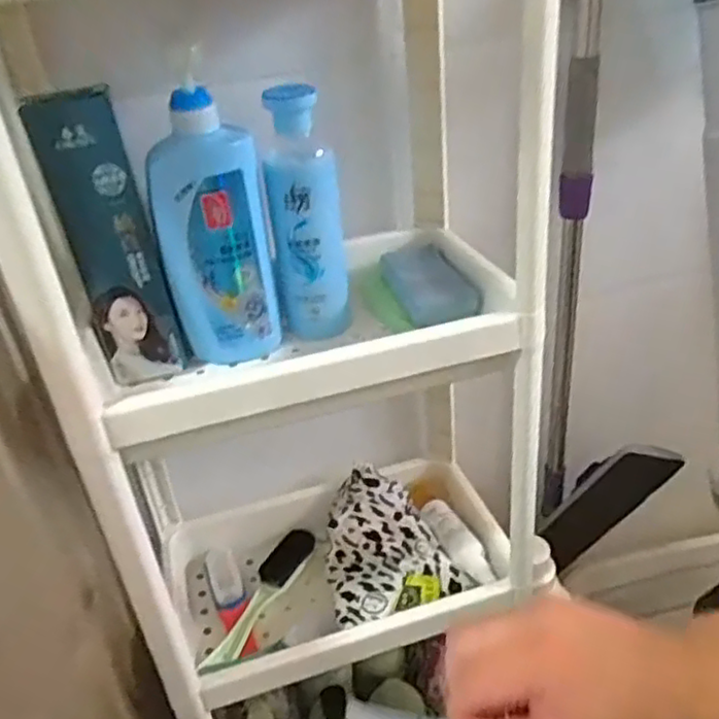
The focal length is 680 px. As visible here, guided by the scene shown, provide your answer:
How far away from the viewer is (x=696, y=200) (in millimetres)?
754

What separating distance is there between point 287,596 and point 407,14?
0.604 m

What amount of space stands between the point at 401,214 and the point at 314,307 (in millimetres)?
163

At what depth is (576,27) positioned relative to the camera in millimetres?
646

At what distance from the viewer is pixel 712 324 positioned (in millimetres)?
862

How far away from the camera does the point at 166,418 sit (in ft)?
1.540

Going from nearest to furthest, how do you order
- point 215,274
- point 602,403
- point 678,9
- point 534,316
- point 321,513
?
point 534,316, point 215,274, point 678,9, point 321,513, point 602,403

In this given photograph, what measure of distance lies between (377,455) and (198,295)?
0.371 metres

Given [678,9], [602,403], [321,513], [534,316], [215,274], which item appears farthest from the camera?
[602,403]

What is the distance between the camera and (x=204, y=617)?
29.22 inches

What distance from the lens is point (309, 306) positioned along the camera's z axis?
61.9cm

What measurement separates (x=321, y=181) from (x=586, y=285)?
437 mm

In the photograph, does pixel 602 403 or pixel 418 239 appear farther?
pixel 602 403

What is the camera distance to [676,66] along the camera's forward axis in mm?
692

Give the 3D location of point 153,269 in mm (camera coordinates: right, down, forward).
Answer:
(-168, -74, 559)

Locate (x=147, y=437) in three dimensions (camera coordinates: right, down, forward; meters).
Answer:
(-0.146, 0.053, 0.471)

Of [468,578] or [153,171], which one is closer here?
[153,171]

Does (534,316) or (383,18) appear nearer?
(534,316)

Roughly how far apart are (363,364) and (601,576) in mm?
706

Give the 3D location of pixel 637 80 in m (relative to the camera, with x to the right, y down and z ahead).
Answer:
(0.288, -0.289, 0.709)

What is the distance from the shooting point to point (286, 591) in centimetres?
76.6

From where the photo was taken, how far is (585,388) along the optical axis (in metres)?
0.930
